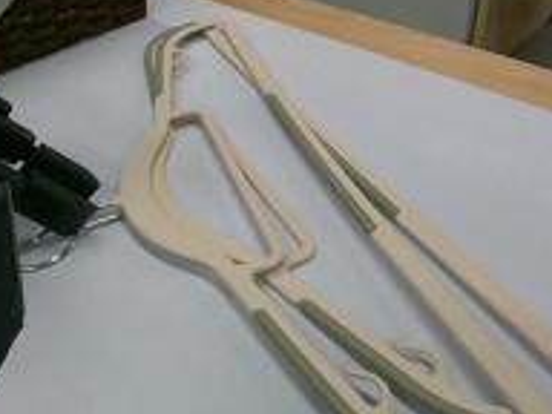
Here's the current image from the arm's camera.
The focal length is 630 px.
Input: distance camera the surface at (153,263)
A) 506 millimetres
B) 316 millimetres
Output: B
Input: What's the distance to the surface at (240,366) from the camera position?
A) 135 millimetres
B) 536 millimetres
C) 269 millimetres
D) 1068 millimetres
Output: C
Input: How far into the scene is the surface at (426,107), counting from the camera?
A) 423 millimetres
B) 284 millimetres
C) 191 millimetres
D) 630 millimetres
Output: A
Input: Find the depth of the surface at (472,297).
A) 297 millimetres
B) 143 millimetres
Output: A
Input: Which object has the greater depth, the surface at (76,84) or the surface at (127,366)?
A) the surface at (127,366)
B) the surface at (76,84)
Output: B
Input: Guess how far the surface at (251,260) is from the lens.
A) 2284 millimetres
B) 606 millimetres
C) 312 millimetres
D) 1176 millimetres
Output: C
